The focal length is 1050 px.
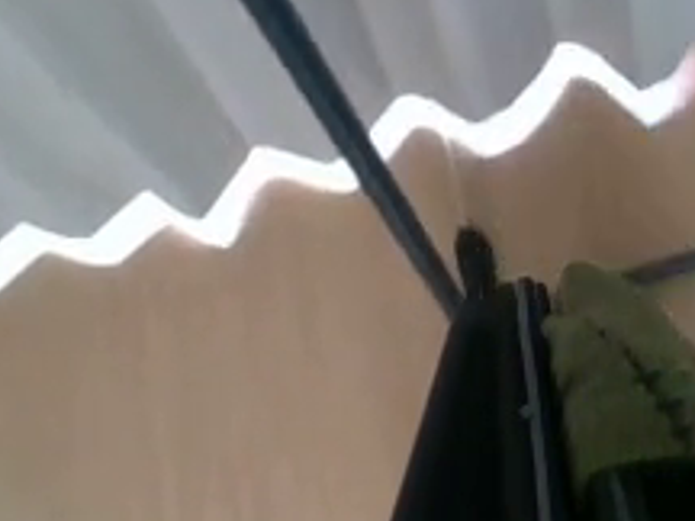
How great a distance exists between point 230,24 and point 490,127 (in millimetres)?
336

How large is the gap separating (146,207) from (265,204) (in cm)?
15.7

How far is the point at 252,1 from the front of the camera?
0.537 metres

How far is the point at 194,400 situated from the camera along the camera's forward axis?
1.267 m

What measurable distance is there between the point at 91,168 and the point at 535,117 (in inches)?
20.80

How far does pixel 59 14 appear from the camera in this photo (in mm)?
1099

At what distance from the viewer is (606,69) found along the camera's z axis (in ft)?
4.067

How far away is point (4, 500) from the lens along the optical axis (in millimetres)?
1301

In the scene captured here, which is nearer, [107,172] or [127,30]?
[127,30]

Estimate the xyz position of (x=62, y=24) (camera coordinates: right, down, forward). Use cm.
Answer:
(-27.9, -23.1, 110.9)

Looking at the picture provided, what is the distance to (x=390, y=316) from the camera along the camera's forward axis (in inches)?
48.23

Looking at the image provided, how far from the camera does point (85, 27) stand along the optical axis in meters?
1.122

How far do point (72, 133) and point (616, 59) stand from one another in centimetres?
61.6

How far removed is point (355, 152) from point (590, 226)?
1.942 ft

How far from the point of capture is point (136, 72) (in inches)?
46.71

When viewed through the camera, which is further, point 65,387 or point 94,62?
point 65,387

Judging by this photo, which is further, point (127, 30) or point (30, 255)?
point (30, 255)

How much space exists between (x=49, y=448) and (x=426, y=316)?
0.487 metres

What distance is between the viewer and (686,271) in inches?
43.89

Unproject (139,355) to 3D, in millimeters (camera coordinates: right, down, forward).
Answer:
(-253, 117, 1324)

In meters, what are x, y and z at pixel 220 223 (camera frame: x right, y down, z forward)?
(-0.159, -0.045, 1.371)
